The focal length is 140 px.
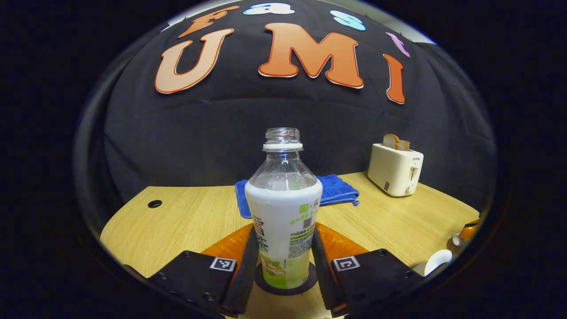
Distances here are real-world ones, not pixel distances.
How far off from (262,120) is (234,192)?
27.0 cm

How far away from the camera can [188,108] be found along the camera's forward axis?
0.341 meters

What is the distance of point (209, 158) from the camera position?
1.348 feet

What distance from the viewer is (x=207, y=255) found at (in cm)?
6.4

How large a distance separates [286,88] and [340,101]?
0.187 meters

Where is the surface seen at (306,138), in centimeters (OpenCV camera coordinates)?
(7.5, -8.7, 44.5)

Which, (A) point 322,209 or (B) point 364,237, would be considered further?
(A) point 322,209

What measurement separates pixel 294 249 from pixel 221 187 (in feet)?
1.395

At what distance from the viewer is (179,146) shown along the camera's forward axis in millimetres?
373

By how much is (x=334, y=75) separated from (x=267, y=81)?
0.224 meters

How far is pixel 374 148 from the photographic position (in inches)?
18.44

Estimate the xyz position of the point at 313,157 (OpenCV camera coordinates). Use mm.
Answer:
(103, -22, 470)

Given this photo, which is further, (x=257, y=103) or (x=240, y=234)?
(x=257, y=103)

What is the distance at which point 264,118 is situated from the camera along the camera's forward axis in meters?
0.402

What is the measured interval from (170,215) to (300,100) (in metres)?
0.530

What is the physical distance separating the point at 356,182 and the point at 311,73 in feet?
1.500

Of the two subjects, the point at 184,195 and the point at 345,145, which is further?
the point at 345,145

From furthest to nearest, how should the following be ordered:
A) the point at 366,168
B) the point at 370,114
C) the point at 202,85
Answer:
the point at 366,168
the point at 370,114
the point at 202,85

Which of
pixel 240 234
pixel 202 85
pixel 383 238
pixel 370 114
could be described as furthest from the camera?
pixel 370 114

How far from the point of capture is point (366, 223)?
0.251 m

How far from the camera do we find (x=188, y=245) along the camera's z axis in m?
0.183

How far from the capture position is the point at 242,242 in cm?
9.3

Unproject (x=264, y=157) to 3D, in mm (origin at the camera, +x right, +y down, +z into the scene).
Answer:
(-59, -17, 445)
